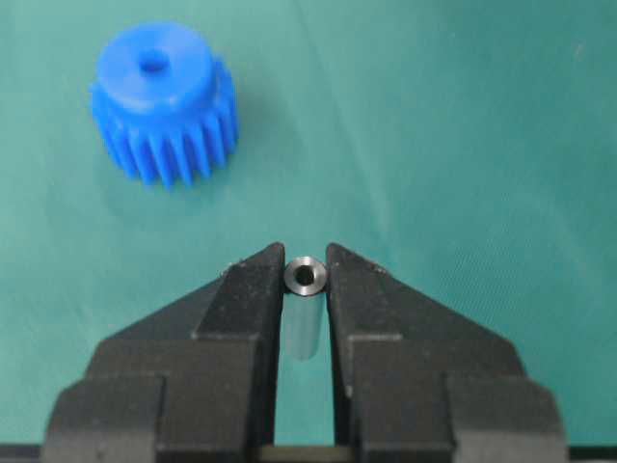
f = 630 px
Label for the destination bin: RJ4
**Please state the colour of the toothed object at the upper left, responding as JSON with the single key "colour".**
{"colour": "blue"}

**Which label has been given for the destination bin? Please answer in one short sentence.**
The destination bin is labelled RJ4.

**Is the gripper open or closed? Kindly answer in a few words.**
Closed around an object.

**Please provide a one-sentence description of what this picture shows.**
The picture shows dark gripper fingers around a slender, pale rod above a green surface, with a blue gear-like object at the upper left.

**The shaft seen at (x=307, y=276) and the spot at pixel (x=524, y=103): which is further from the camera?**
spot at pixel (x=524, y=103)

